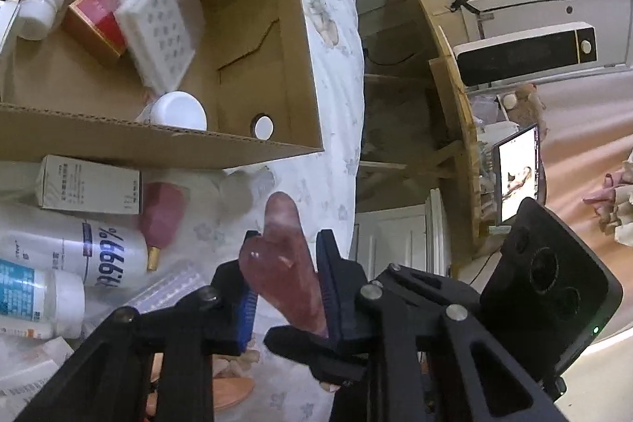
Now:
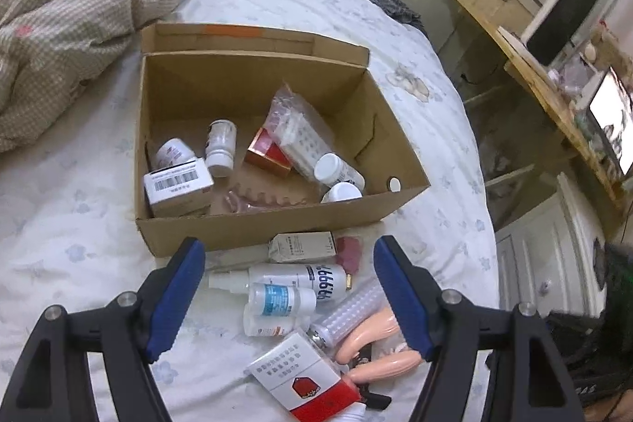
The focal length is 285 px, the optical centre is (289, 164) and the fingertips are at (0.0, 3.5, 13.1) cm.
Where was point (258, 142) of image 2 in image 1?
out of view
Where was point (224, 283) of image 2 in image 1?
out of view
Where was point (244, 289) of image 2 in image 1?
out of view
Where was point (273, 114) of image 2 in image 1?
out of view
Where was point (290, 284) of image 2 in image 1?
[48, 260]
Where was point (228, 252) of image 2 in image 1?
out of view
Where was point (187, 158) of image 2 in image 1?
out of view
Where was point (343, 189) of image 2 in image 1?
[178, 108]
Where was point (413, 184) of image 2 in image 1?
[298, 140]
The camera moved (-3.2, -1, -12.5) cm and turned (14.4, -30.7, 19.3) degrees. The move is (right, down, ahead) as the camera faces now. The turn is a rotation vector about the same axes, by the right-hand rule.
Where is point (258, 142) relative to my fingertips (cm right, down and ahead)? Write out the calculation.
Same point in image 1: out of view, so can't triangulate
Estimated depth ≈ 32.9 cm
Right of the camera = (x - centre x) × depth / focal length = (258 - 289) × 32.9 / 285 = -3.6 cm
Down from the camera = (y - centre y) × depth / focal length = (142 - 164) × 32.9 / 285 = -2.5 cm
From the fingertips = (right, down, depth) - fingertips = (-3.6, -2.5, 32.9) - (0.0, 3.5, 13.1) = (-3.6, -6.0, 19.8) cm
Between the fingers? no
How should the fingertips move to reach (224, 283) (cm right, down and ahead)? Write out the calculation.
Same point in image 1: out of view, so can't triangulate
Estimated depth ≈ 23.6 cm
Right of the camera ≈ -5.8 cm
Down from the camera ≈ 10.7 cm
From the fingertips = (right, down, depth) - fingertips = (-5.8, 10.7, 23.6) - (0.0, 3.5, 13.1) = (-5.8, 7.2, 10.5) cm
Between the fingers? no
